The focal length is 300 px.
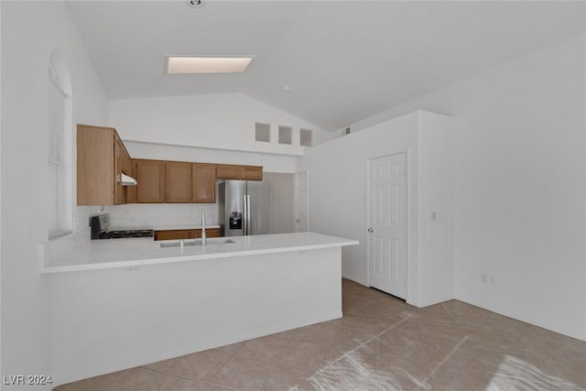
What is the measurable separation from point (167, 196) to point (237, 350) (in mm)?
3499

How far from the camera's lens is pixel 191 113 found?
5.20m

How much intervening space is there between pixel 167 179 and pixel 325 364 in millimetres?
4217

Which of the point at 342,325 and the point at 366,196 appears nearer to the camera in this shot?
the point at 342,325

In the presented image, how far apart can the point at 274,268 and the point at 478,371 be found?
190 cm

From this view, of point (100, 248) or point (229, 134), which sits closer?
point (100, 248)

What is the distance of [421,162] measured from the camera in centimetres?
370

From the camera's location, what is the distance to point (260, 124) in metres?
5.91

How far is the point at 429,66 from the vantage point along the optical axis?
371 cm

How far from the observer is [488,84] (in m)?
3.60

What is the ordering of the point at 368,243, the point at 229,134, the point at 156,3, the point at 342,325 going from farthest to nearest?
the point at 229,134 > the point at 368,243 > the point at 342,325 > the point at 156,3

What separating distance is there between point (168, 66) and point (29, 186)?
2.48 meters

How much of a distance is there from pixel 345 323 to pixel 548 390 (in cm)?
166

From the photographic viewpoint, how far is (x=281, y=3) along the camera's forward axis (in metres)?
2.80

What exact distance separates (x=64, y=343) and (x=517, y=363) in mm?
3555

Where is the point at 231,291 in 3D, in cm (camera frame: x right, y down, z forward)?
(-58, 91, 281)

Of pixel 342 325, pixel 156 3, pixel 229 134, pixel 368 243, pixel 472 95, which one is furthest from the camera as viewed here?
pixel 229 134

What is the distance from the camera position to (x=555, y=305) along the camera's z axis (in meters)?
3.00

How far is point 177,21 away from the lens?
266 centimetres

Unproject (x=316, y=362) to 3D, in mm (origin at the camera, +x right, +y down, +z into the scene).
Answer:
(193, 1376, 2449)

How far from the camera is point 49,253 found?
6.75 ft

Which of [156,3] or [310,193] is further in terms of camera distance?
[310,193]

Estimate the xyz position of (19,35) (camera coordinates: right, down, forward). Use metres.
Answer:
(-1.45, -0.85, 1.58)
